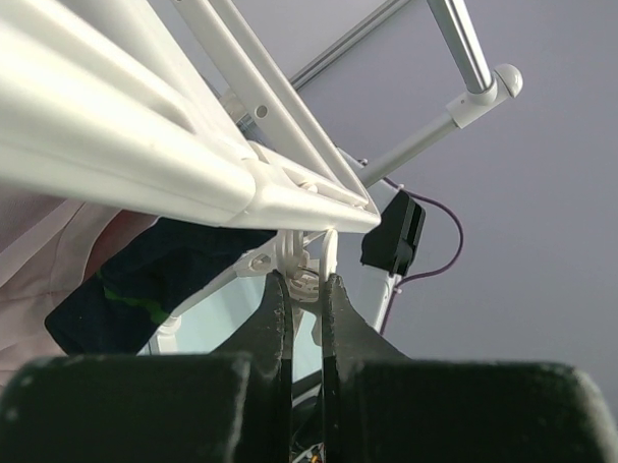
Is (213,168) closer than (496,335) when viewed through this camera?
Yes

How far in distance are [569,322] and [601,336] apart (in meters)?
0.056

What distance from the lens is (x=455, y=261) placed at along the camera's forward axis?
870mm

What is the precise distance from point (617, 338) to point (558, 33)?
1.985ft

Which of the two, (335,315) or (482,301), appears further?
(482,301)

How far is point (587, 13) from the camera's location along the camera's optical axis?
0.772m

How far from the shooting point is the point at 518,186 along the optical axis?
82.0 cm

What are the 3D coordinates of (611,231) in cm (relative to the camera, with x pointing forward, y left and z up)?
(74.4, -57.0, 0.0)

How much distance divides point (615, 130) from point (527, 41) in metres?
0.251

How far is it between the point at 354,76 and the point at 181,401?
106.5 cm

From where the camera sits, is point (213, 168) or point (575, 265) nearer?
point (213, 168)

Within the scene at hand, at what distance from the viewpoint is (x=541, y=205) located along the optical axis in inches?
31.49

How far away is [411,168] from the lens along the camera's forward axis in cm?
92.4

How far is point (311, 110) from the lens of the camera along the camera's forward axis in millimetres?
1064

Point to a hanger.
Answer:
(138, 141)

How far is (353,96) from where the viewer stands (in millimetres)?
1010

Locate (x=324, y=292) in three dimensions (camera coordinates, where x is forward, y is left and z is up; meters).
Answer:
(0.128, -0.005, -0.019)

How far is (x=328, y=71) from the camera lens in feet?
3.424
